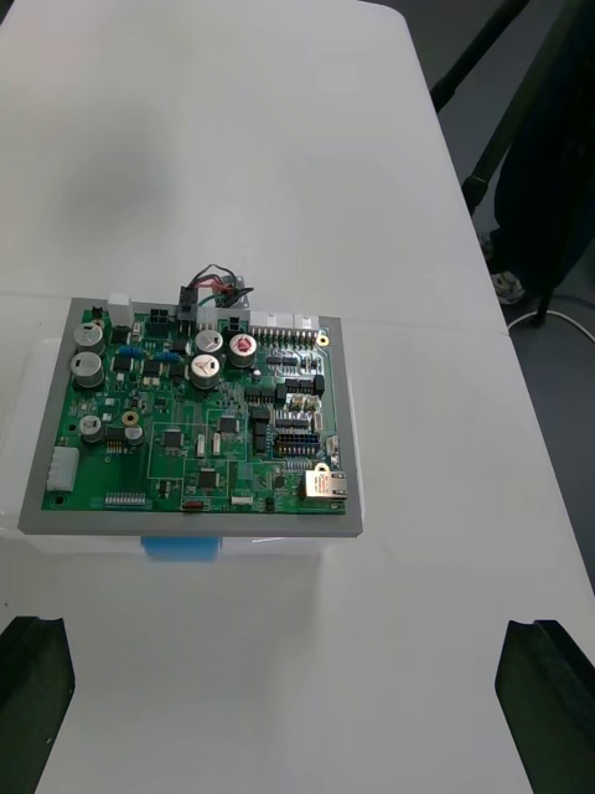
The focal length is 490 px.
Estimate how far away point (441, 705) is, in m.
0.379
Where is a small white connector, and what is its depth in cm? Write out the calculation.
Location: (62, 469)
Edges: (59, 490), (67, 447)
Size in pixels = √((67 − 59)² + (490 − 447)²) = 44 px
True size ≈ 2.5 cm
Distance from the camera = focal length × true size / size in pixels = 490 × 2.5 / 44 = 27.8 cm
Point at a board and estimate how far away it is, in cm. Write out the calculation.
Location: (186, 448)
Edges: (62, 409), (335, 414)
Size in pixels = √((335 − 62)² + (414 − 409)²) = 273 px
True size ≈ 17.2 cm
Distance from the camera = focal length × true size / size in pixels = 490 × 17.2 / 273 = 30.9 cm
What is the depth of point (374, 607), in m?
0.410
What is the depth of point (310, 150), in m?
0.716
